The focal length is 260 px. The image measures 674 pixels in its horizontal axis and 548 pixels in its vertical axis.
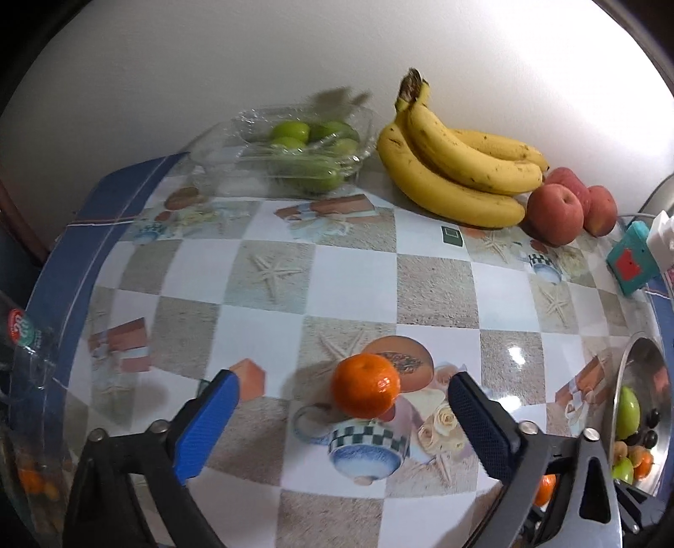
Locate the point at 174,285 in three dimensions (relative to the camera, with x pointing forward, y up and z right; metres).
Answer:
(0.194, 0.010, -0.146)

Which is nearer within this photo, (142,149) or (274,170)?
(274,170)

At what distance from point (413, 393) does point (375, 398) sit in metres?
0.043

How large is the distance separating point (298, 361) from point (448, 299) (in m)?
0.122

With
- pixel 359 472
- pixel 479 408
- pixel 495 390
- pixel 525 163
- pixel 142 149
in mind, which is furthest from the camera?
pixel 142 149

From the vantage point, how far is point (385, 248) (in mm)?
213

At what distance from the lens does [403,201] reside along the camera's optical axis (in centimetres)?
24.8

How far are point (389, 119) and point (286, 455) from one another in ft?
1.219

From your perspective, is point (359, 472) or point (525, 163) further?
point (525, 163)

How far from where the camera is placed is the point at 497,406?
3.05 inches

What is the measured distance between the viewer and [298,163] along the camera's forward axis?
0.216 meters

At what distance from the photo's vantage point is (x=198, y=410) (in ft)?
0.249

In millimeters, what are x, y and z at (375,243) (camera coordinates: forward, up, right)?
(216, 45, 29)

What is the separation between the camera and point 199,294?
19.1cm

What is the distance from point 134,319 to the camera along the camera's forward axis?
7.05 inches

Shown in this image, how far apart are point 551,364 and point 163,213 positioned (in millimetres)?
428

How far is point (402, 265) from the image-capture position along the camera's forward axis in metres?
0.205

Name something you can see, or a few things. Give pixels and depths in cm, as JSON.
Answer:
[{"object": "counter", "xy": [358, 274], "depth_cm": 20.1}]
